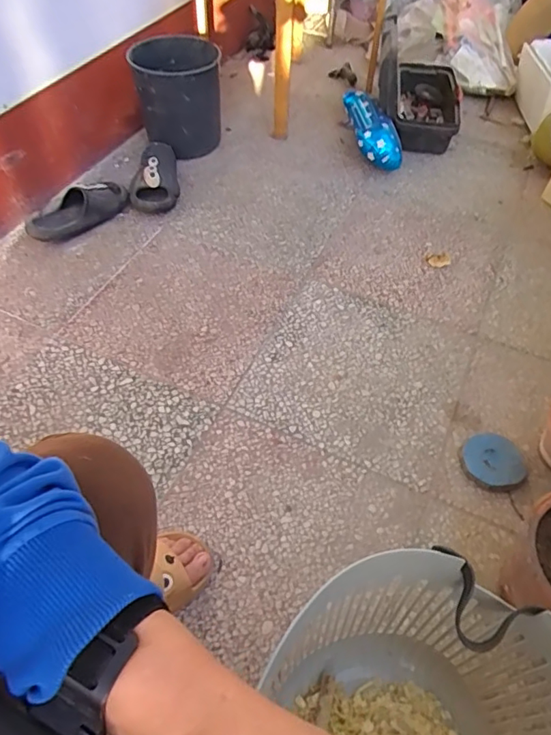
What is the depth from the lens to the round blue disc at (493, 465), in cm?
89.4
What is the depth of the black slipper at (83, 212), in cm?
125.2
